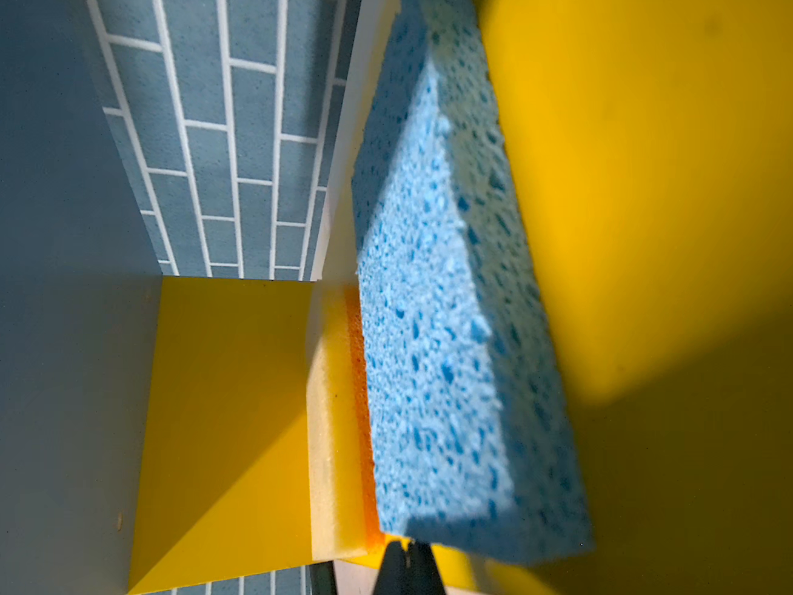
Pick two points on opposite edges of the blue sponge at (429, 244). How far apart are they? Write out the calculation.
Real size ≈ 11.7 cm
Edges: (389, 41), (492, 557)
Apparent size = sqrt((492 - 389)^2 + (557 - 41)^2) = 526 px
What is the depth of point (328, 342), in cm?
18.3
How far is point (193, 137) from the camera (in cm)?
37.7
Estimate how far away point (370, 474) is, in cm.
16.6
